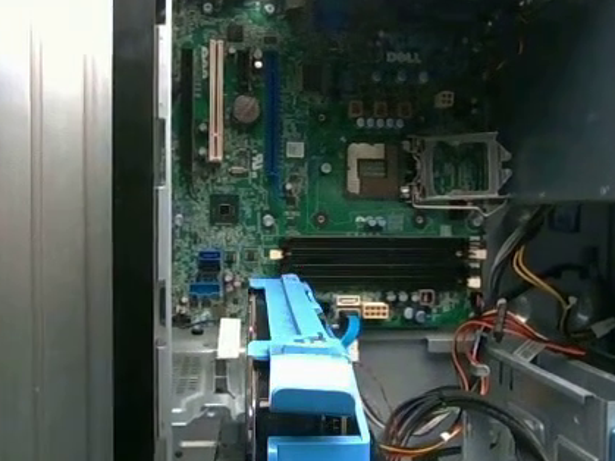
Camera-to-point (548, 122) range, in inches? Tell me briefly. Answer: 15.1 in.
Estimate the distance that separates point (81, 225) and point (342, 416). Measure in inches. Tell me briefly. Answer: 14.0 in
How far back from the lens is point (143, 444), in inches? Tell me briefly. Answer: Close to 10.5 in.
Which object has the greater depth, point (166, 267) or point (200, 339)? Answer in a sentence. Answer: Point (200, 339) lies farther out.
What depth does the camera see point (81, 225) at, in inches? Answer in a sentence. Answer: It's about 16.6 in away.
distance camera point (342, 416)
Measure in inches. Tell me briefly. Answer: Estimated at 4.6 in.
